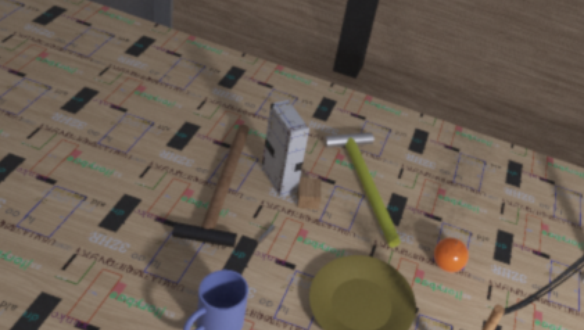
Q1. How long would a straight line from the block at (310, 193) to the hammer at (217, 201) be, in metres?
A1. 0.18

Q2. Estimate the distance that separates the point at (348, 322) and the point at (239, 323). [metres]
A2. 0.19

Q3. Find out if the plate at (362, 301) is farther than 2 m from the camera
Answer yes or no.
A3. no

